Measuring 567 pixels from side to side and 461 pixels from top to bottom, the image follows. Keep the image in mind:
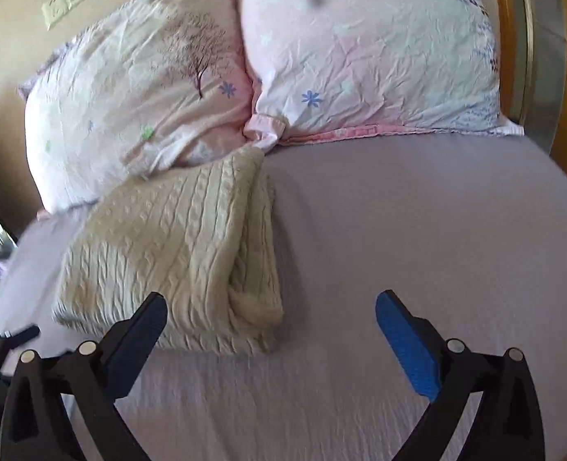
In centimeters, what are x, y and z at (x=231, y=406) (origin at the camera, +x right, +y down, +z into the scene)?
(-3.3, 11.8, 13.6)

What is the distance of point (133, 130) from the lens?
0.30 meters

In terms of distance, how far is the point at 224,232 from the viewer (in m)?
0.17

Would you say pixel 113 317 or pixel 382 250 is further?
pixel 382 250

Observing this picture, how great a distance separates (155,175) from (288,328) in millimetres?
313

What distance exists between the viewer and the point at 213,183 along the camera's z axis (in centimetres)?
21.2

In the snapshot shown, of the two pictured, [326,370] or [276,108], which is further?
[276,108]

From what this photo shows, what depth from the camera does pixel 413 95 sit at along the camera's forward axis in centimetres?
27.2

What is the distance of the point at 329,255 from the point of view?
211 mm

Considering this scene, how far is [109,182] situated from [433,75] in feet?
1.71

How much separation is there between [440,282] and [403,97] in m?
0.24

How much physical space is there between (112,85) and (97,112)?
0.05m

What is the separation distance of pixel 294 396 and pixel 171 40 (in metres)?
0.42

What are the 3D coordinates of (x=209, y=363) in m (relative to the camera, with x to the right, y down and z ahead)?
(-0.053, 0.098, 0.160)

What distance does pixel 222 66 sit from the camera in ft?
0.97

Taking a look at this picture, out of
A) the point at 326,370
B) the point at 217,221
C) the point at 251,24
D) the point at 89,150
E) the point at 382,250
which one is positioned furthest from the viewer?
the point at 89,150

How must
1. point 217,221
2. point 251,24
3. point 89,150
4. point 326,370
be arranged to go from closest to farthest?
point 326,370, point 217,221, point 251,24, point 89,150

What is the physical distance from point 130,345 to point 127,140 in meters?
0.35

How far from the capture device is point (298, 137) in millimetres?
352

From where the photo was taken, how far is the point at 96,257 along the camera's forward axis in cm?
18.0

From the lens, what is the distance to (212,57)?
28.5 cm

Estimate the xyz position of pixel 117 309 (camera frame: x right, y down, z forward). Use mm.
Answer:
(-126, 61, 155)
